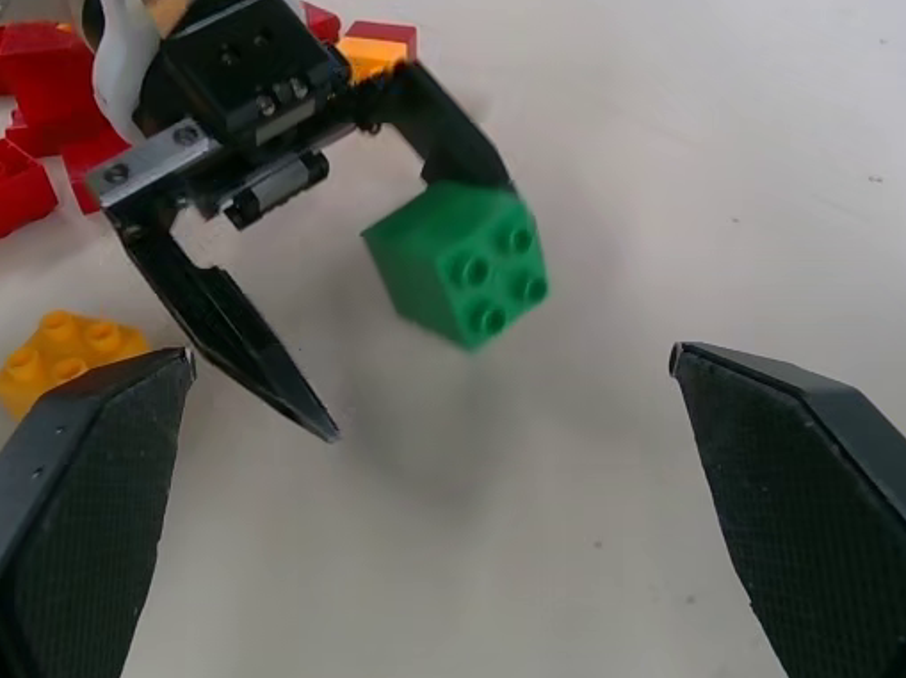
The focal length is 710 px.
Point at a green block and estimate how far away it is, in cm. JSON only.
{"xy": [458, 258], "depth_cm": 17.8}
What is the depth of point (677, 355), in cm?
10.5
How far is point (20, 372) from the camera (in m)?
0.189
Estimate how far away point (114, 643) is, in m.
0.073
